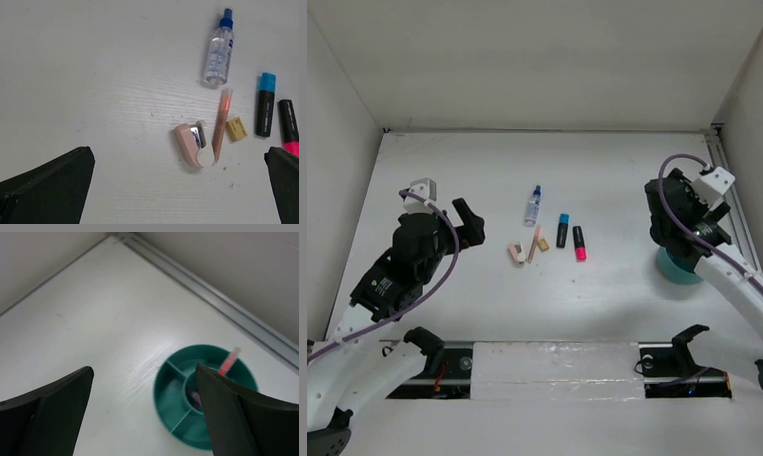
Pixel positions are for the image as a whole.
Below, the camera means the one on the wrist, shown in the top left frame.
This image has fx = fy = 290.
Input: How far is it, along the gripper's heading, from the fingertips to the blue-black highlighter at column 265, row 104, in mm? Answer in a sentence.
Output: The forward offset of the blue-black highlighter at column 265, row 104 from the gripper's fingertips along the gripper's pointing direction is 228 mm.
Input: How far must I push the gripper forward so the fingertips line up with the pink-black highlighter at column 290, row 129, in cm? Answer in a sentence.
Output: The pink-black highlighter at column 290, row 129 lies ahead of the gripper tips, along the gripper axis, by 20 cm.
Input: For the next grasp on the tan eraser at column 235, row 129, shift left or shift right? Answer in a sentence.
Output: In the photo, the tan eraser at column 235, row 129 is found to the right of the gripper.
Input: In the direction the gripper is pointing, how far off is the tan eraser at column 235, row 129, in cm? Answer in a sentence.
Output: The along-axis distance from the fingertips to the tan eraser at column 235, row 129 works out to 18 cm.
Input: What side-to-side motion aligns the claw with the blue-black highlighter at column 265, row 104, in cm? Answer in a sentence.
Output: The left-right offset of the blue-black highlighter at column 265, row 104 with respect to the end effector is 12 cm right.
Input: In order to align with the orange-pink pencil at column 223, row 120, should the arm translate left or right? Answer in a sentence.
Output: Aligning the TCP with the orange-pink pencil at column 223, row 120 requires a shift to the right.
